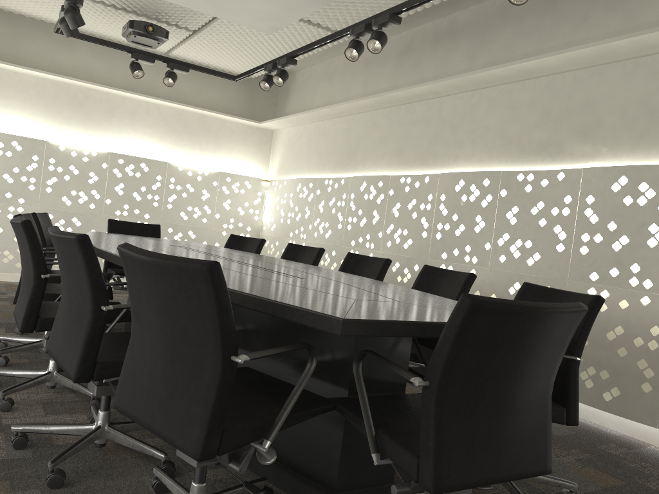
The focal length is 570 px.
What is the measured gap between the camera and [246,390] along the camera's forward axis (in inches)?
61.9

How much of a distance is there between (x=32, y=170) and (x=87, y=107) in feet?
2.83

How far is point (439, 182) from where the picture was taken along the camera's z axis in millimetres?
4270

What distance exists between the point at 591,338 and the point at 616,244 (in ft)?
1.76

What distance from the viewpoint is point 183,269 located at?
4.14 ft

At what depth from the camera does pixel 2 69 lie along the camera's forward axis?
213 inches

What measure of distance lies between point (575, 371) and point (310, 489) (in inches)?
37.3

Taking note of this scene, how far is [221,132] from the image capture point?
6.60 m

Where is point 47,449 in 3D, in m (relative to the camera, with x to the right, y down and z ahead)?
(-0.96, 0.69, 1.94)

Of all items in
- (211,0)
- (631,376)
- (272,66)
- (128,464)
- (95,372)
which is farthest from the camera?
(272,66)

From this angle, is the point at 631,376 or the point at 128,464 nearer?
the point at 128,464

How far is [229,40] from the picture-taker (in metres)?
5.20

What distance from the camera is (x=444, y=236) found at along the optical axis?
418 cm

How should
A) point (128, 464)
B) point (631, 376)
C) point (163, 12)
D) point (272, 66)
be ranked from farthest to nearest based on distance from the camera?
point (163, 12)
point (272, 66)
point (631, 376)
point (128, 464)

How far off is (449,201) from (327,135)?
2.08m

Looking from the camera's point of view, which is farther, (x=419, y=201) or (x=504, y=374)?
(x=419, y=201)

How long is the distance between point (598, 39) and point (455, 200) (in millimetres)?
1340

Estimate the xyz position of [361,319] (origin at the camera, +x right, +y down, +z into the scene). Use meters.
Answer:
(0.08, 0.17, 1.34)

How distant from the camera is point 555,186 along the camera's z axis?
3.43 metres

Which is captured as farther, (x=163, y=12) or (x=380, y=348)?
(x=163, y=12)

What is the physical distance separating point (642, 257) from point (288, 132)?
14.5ft

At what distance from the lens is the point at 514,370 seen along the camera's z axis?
1.32 m

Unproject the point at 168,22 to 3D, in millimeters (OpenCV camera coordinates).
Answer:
(-1404, -1961, 4991)
